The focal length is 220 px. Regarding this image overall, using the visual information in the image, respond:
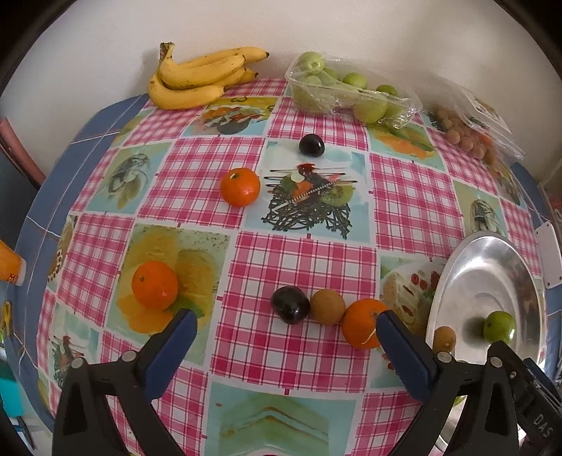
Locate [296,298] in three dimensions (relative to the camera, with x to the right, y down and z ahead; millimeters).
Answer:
(8, 35, 144)

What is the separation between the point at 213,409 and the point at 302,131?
30.5 centimetres

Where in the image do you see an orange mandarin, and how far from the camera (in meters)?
(364, 322), 0.129 meters

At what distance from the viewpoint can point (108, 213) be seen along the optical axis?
20.1 cm

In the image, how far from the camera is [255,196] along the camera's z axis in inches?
7.36

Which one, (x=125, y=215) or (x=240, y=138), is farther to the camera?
(x=240, y=138)

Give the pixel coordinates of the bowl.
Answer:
[457,266]

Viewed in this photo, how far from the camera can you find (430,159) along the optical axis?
228 mm

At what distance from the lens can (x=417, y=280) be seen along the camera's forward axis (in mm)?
170

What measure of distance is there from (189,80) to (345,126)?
0.25 meters

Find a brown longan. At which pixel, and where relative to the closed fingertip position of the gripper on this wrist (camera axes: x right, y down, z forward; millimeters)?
(327, 307), offset (30, 7, 12)

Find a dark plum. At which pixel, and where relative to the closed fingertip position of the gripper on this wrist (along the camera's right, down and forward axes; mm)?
[312, 144], offset (29, -141, 76)

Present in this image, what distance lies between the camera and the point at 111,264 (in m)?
0.18

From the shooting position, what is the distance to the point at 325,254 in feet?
0.59

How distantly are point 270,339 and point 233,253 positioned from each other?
78 millimetres

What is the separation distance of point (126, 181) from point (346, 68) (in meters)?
0.38

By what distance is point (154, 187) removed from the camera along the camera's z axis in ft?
0.70

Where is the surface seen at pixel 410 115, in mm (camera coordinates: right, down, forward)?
(169, -176, 213)

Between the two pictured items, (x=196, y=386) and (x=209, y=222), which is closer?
(x=196, y=386)

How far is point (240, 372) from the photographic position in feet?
0.47

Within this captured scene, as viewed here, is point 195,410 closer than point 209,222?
Yes
